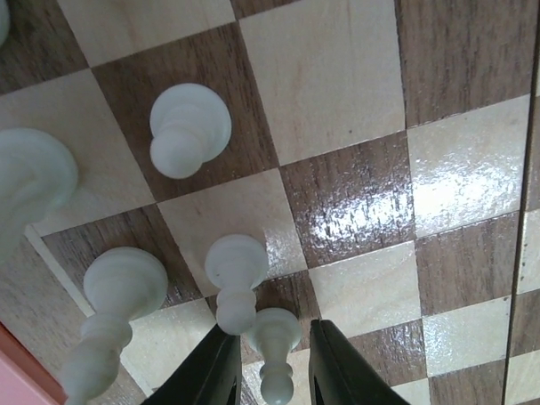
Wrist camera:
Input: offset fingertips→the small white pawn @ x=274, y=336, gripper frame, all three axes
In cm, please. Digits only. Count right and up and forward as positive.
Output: -0.1, 0.2, 0.0
